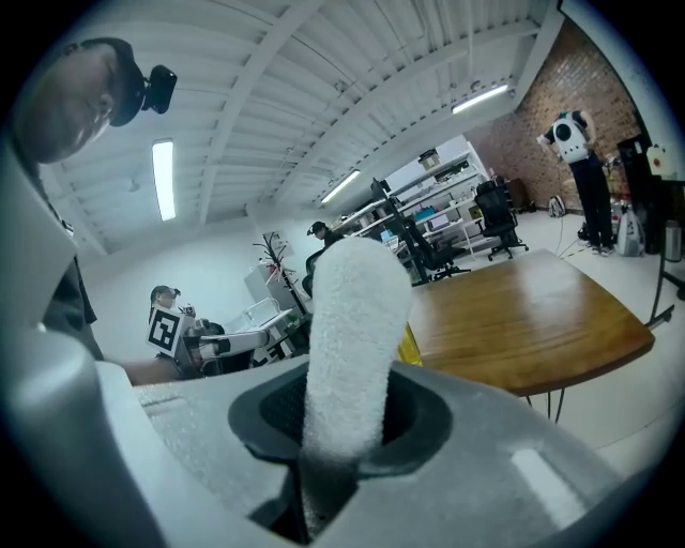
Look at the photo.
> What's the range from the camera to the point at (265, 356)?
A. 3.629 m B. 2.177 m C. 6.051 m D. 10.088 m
B.
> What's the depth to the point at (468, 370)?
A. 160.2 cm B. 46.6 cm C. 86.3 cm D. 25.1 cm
D.
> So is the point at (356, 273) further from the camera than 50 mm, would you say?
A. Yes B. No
A.
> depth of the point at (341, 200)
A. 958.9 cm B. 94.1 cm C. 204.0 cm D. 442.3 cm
D.
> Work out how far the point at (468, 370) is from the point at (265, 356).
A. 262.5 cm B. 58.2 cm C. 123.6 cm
A.
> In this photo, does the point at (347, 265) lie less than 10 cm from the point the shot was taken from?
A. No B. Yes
B.
